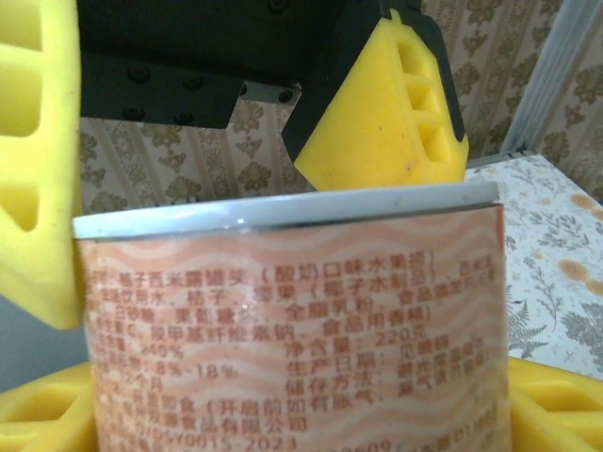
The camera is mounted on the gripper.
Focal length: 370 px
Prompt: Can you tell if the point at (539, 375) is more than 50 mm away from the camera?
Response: yes

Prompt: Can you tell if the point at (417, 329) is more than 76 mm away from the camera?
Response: no

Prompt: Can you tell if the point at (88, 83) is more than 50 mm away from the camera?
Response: yes

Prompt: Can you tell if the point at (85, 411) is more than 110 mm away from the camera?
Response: no

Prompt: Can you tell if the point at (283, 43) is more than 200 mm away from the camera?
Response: no

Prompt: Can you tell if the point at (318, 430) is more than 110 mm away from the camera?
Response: no

